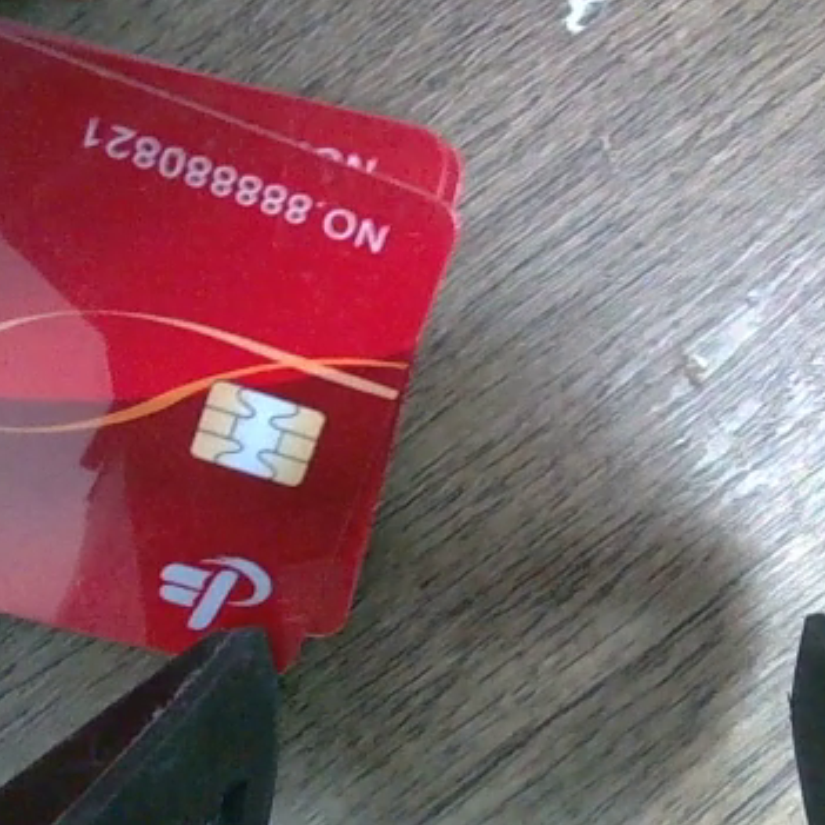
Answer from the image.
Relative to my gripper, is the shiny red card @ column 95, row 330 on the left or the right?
left
